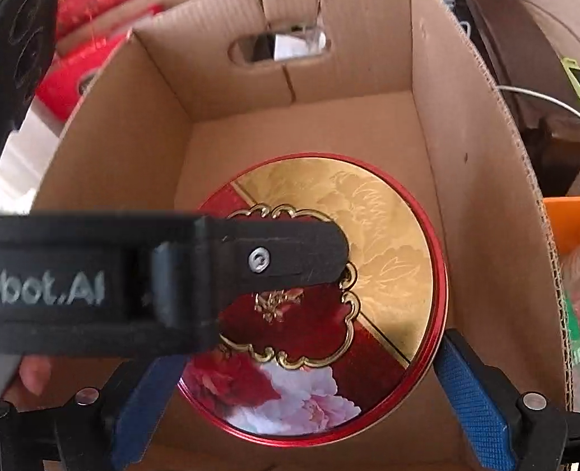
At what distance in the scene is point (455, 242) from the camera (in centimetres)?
20.9

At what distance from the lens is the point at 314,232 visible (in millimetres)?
87

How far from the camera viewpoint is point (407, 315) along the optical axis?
0.307ft

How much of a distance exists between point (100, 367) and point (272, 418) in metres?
0.178

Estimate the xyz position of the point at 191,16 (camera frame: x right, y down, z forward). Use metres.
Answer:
(-0.088, -0.188, 0.247)

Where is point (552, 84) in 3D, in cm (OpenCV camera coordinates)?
(31.8, -18.6, 30.1)

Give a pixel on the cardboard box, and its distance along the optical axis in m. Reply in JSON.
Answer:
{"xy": [474, 152], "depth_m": 0.157}

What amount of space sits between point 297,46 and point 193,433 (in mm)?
631

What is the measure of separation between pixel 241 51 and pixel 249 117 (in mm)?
77

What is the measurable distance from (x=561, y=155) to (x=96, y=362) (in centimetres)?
47.1

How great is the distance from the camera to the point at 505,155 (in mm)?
119

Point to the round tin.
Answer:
(318, 292)

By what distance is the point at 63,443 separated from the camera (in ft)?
0.164

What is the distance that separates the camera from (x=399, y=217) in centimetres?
10.6

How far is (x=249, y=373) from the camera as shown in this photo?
0.101 meters

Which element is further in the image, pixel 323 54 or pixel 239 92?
pixel 239 92

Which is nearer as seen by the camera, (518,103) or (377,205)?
(377,205)

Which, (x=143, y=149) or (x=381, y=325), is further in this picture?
(x=143, y=149)

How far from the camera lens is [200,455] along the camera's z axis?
0.206 metres
